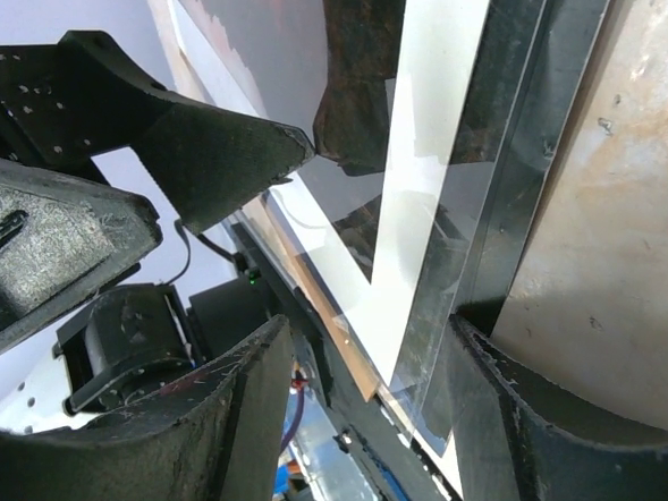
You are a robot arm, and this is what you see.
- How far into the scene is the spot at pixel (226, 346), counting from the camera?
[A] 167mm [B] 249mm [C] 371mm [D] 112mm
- [C] 371mm
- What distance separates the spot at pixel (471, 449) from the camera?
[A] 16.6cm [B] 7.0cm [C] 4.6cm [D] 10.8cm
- [D] 10.8cm
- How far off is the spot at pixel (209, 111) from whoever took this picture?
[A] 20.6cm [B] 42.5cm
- [A] 20.6cm
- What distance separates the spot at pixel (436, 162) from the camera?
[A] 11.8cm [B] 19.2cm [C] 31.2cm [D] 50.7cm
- [A] 11.8cm
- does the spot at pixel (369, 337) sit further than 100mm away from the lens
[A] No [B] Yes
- [B] Yes
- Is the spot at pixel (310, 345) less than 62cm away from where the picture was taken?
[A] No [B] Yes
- [B] Yes
